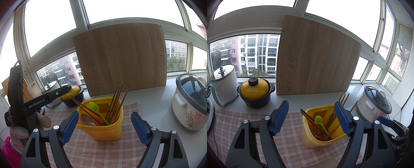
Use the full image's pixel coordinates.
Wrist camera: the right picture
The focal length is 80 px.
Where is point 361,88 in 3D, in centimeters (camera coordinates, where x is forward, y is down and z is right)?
(76.7, 7.8, 57.0)

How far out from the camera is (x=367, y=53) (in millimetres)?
583

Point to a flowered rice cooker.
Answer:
(376, 103)

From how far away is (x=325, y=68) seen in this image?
448 mm

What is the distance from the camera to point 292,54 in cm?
34.5

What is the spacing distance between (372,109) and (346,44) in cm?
41.2

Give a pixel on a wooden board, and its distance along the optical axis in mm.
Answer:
[317,58], 400 mm

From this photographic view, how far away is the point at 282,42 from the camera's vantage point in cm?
30.3

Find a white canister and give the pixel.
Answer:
(225, 82)

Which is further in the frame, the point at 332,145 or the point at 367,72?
the point at 367,72

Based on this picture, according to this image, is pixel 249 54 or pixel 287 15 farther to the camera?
pixel 249 54

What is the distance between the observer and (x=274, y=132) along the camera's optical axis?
0.062 m

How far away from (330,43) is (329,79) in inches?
8.55

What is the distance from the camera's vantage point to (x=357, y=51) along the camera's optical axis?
0.479 metres

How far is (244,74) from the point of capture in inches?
15.94

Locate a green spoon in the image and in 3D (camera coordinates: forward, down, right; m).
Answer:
(318, 119), at (0.199, 0.101, 0.021)

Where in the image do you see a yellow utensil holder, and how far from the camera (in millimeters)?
(316, 141), 141 millimeters

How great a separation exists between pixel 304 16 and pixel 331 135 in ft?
1.888

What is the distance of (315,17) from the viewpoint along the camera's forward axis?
0.346 m

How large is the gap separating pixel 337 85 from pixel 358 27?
555mm

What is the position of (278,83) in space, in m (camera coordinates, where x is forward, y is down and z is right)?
(0.387, 0.010, -0.166)

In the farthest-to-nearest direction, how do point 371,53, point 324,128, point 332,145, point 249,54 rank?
point 371,53 > point 249,54 > point 332,145 > point 324,128

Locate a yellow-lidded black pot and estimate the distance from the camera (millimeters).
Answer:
[255,90], 269 millimeters
